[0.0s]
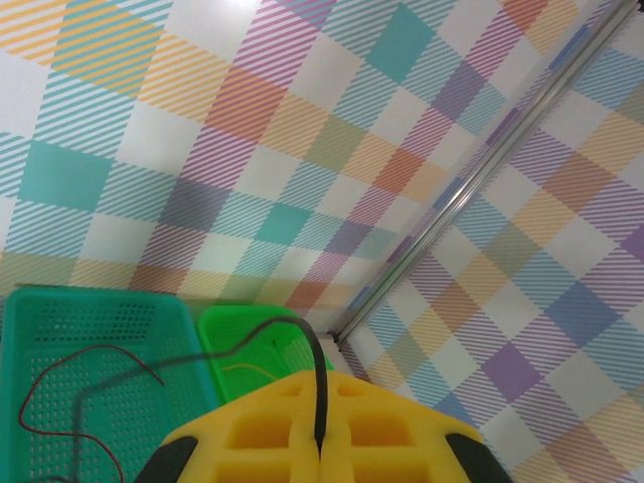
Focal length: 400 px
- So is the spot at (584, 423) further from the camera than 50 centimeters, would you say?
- yes
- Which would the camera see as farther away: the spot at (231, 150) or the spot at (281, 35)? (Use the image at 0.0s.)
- the spot at (231, 150)
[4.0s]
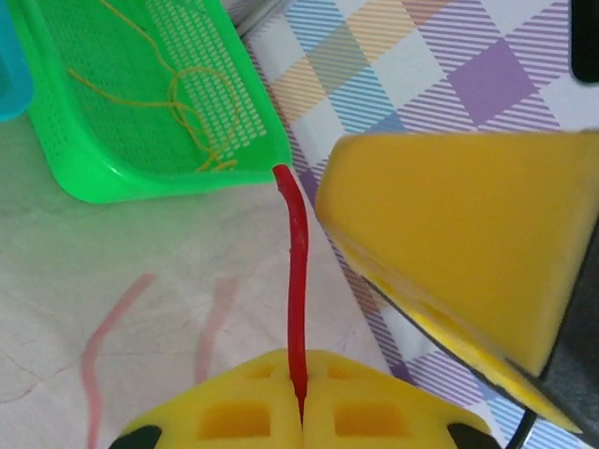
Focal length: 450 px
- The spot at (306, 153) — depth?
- around 77.5 centimeters
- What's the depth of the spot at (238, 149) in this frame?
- around 51.8 centimeters
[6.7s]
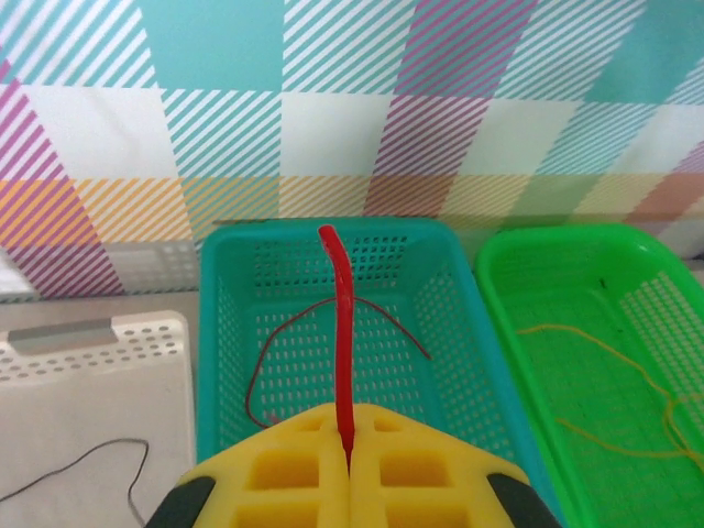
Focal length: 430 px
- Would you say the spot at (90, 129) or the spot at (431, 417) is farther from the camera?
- the spot at (431, 417)
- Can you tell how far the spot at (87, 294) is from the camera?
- around 48.9 centimeters
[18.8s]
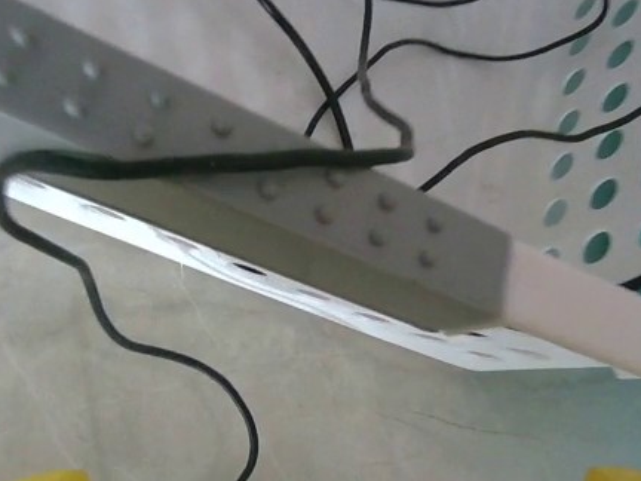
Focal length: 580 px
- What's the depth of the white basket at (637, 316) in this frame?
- around 7.1 centimeters
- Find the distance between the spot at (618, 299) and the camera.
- around 7.1 centimeters
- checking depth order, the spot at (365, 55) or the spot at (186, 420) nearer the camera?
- the spot at (186, 420)
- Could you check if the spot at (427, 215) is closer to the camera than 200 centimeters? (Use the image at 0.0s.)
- yes
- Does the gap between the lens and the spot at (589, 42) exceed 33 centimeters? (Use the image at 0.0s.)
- yes
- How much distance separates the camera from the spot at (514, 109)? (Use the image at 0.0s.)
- around 79.9 centimeters
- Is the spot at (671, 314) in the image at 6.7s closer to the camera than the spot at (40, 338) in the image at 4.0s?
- no
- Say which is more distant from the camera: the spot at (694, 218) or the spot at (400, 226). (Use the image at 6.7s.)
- the spot at (694, 218)
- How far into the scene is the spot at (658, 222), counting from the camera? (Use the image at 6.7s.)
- around 57.0 centimeters
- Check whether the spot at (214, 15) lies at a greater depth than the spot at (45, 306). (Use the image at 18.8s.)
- yes
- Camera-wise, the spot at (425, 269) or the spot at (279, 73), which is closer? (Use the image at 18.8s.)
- the spot at (425, 269)
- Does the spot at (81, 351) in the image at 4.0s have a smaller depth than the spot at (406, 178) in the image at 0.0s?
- yes
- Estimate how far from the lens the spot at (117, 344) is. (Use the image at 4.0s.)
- around 35.1 centimeters
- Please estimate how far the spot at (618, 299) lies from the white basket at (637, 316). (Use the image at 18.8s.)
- around 0.4 centimeters
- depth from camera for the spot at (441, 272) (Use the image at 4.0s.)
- around 6.3 centimeters
